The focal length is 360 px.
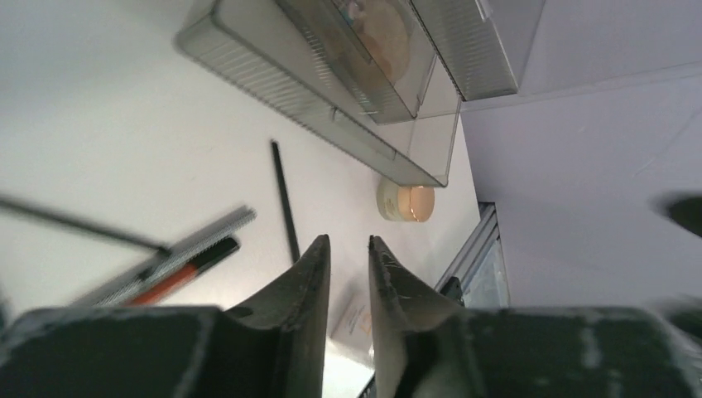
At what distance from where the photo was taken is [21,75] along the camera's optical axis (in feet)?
0.599

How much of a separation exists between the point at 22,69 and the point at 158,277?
134 mm

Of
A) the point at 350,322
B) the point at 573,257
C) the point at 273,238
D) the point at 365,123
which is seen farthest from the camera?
the point at 573,257

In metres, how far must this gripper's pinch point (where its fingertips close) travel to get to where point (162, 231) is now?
0.152

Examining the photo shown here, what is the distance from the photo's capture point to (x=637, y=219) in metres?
0.570

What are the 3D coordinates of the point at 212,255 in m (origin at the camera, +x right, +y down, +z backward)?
(-0.099, 0.039, -0.251)

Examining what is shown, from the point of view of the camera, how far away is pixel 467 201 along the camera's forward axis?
2.006ft

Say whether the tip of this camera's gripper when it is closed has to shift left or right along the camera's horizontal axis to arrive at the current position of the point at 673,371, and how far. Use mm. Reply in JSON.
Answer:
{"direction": "right", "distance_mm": 30}

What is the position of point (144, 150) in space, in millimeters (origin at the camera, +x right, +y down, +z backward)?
(-134, -32, -227)

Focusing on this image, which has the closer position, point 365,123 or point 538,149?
point 365,123

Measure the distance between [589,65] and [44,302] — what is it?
0.654 meters

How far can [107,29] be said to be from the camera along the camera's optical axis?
210 mm

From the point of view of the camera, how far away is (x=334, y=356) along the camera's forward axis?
36.4 centimetres

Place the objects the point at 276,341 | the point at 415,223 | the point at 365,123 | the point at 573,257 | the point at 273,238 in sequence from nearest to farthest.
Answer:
the point at 276,341 < the point at 273,238 < the point at 365,123 < the point at 415,223 < the point at 573,257

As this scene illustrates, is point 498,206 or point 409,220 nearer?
point 409,220

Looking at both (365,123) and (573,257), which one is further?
(573,257)

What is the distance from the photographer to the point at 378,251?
0.122 meters

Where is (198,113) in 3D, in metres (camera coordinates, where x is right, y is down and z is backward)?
(-0.110, -0.062, -0.253)

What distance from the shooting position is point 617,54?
48.9cm

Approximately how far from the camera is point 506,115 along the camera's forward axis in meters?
0.613

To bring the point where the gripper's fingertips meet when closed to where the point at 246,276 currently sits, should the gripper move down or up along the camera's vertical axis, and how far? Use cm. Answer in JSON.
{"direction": "down", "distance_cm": 4.3}

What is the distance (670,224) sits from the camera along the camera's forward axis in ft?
1.785

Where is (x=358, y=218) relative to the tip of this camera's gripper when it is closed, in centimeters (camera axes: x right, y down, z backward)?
(0.7, 0.2, -24.1)

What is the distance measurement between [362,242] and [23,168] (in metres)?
0.287

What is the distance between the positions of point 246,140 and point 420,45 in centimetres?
21.1

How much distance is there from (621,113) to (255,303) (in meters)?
0.623

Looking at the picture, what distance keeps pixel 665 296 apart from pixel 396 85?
0.609 metres
